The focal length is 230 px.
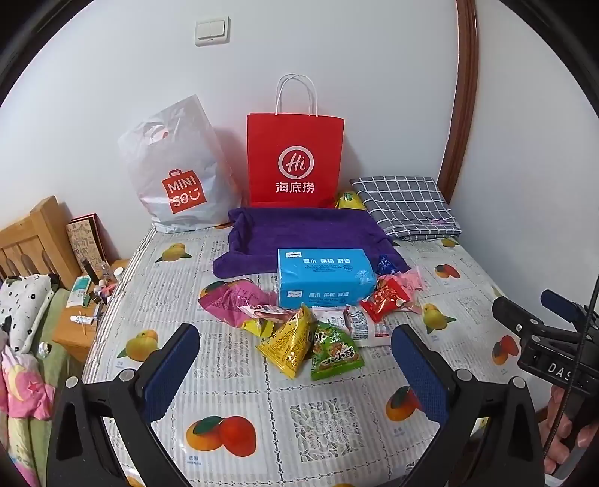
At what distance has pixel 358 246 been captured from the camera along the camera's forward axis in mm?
515

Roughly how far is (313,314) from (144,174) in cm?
47.4

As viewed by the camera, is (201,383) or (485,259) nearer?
(201,383)

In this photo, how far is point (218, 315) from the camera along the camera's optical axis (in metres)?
0.297

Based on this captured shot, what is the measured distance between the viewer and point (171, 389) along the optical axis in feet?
0.237

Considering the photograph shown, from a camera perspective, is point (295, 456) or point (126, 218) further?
point (126, 218)

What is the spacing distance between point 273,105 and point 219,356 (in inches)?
22.91

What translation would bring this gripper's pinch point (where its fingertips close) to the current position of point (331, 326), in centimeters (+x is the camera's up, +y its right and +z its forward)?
(-4.5, 4.4, 14.1)

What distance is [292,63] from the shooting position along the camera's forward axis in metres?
0.431

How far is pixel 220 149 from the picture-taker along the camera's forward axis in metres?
0.479

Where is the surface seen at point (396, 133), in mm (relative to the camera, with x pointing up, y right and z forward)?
(401, 317, 598)

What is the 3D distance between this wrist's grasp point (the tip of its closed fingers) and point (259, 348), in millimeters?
193

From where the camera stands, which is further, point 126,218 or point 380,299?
point 126,218

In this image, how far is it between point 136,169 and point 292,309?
46.2cm

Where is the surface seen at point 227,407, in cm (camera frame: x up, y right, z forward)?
(-17.8, -8.3, 23.1)

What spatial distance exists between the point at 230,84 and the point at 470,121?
773mm

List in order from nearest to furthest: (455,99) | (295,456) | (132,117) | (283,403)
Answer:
(295,456) < (283,403) < (132,117) < (455,99)

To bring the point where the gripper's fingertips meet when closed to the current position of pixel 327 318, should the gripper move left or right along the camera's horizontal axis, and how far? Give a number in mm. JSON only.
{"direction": "right", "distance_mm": 48}

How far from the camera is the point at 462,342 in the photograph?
30.8 cm

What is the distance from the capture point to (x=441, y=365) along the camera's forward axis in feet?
0.227

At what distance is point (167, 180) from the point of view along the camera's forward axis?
44.6 centimetres

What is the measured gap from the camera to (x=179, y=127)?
1.180 feet

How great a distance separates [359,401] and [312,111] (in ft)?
2.134

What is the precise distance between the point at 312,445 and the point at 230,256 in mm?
330

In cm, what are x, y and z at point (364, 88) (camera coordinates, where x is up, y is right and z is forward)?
(48.6, 19.5, 49.7)

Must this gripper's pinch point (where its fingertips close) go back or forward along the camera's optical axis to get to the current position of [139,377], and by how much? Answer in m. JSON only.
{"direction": "back", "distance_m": 0.069}

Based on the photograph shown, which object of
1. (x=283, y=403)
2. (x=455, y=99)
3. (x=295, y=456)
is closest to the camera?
(x=295, y=456)
